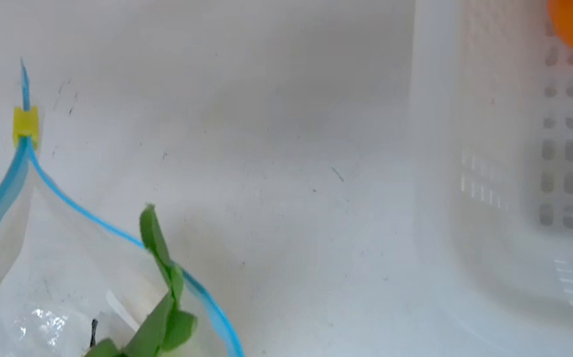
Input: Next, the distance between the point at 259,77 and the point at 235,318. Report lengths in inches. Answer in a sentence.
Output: The distance from the point at 259,77 to the point at 235,318 is 6.4 inches.
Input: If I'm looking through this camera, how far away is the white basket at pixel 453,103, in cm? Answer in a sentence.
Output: Seen from the camera, the white basket at pixel 453,103 lies at a depth of 17.8 centimeters.
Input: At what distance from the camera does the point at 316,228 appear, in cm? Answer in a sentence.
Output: In camera coordinates, the point at 316,228 has a depth of 29.8 centimeters.
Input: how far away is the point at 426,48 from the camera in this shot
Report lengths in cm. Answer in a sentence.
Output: The range from the camera to the point at 426,48 is 18.3 centimeters.
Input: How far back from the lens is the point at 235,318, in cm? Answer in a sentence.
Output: The camera sees the point at 235,318 at a depth of 31.1 centimeters.
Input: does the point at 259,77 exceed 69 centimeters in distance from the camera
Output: No
